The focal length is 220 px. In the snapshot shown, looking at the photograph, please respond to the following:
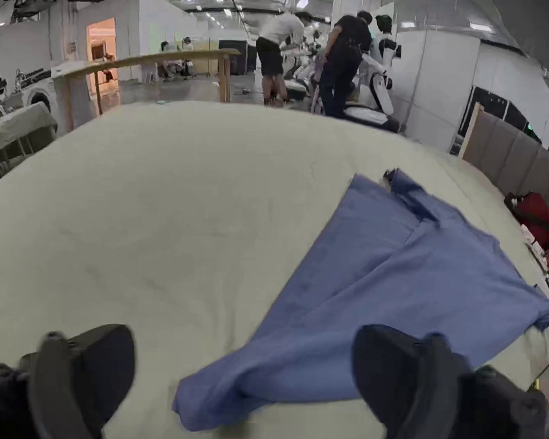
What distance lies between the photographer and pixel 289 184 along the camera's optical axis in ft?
1.312

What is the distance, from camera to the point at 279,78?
2.700 m

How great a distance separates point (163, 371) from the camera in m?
0.140

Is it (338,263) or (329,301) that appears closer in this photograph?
(329,301)

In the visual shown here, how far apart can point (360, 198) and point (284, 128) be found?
0.407 meters

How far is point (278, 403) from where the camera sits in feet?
0.461

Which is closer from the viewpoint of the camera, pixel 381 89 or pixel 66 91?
pixel 66 91

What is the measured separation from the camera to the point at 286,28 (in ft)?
7.097

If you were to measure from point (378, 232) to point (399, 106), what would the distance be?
12.269 feet

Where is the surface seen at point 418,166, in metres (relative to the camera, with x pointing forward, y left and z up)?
(0.659, -0.499, 0.180)

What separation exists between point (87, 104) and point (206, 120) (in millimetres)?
2296

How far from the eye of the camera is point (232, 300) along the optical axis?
20.9 centimetres

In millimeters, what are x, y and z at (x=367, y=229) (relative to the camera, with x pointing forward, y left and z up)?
(324, -142, -14)

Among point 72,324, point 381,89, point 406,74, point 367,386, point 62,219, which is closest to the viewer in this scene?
point 367,386

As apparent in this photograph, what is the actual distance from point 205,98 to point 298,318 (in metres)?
4.101

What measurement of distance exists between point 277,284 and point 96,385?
0.649 feet

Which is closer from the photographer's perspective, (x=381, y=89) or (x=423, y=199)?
(x=423, y=199)

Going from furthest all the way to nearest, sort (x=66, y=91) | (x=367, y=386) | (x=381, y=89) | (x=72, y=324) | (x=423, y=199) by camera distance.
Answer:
1. (x=381, y=89)
2. (x=66, y=91)
3. (x=423, y=199)
4. (x=72, y=324)
5. (x=367, y=386)

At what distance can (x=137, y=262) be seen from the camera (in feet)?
0.720

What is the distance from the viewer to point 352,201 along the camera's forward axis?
0.382m

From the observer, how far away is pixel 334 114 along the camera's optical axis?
238.3 cm

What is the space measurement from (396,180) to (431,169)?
418mm

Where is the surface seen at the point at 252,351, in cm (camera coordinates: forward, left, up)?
(16.1, 1.5, -10.8)
